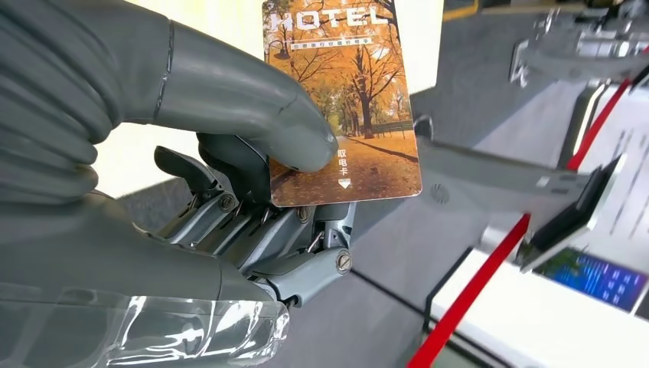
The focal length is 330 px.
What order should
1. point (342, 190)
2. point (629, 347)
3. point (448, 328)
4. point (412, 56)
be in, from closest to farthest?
1. point (342, 190)
2. point (412, 56)
3. point (448, 328)
4. point (629, 347)

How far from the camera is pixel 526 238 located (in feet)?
4.021

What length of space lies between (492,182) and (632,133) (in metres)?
5.464

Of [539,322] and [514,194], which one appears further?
[539,322]

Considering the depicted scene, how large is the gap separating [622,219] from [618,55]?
381.5 centimetres

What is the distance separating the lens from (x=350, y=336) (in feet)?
8.319

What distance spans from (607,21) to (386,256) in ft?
6.151

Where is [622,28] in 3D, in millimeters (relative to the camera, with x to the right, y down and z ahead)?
(1421, -759, 1554)

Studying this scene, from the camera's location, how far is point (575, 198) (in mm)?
1052

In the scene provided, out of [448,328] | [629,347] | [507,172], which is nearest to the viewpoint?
[448,328]

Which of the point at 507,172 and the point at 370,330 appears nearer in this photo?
the point at 507,172

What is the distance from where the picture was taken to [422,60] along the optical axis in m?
0.553

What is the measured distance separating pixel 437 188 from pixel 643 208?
5.605 m

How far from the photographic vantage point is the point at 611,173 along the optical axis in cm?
107.1

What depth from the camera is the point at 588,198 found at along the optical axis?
3.309 feet

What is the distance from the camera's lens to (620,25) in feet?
5.109

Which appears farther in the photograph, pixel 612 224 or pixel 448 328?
pixel 612 224

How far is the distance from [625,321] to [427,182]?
8.354 feet

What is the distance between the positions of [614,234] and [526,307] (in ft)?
12.293

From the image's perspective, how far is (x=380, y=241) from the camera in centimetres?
242.9

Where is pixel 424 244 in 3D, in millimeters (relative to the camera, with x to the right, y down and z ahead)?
(895, 502, 2929)

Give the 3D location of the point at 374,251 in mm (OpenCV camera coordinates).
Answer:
(372, 464, 2415)

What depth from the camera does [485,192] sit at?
1264mm
